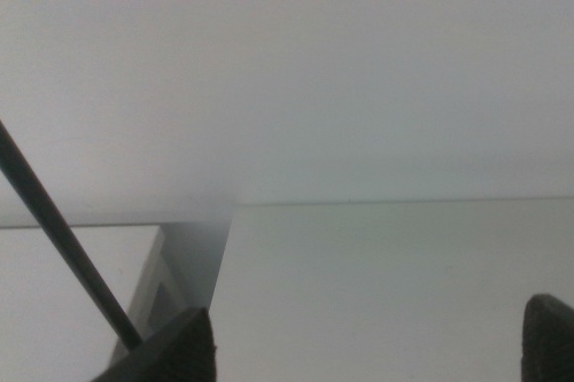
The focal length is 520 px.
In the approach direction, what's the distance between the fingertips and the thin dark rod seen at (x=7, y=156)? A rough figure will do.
Approximately 24 cm.

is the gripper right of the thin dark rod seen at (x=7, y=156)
Yes.

